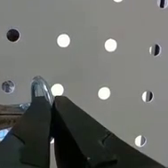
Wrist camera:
Seen from the camera, of point 110,86 and point 31,132 the further one is point 110,86.
As far as I can tell, point 135,97 is 8.5 inches from the camera.
The camera sees point 20,58 at a depth of 7.1 inches.
Of the two, point 60,112 and point 87,34, the one nearest the camera is point 60,112.
Looking through the camera, point 37,147 is about 2.6 inches away.
